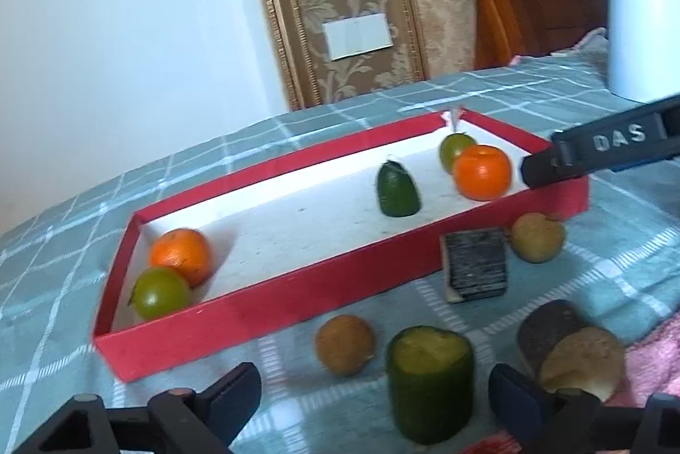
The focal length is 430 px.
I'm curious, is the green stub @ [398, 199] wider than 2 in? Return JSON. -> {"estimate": false}
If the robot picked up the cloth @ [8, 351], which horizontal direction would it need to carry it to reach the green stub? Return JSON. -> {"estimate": "right"}
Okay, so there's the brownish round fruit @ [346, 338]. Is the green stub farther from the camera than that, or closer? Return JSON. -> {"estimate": "farther"}
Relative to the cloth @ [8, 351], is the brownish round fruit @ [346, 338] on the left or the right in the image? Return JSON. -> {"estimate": "right"}
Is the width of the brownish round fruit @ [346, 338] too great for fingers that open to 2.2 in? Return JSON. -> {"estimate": false}
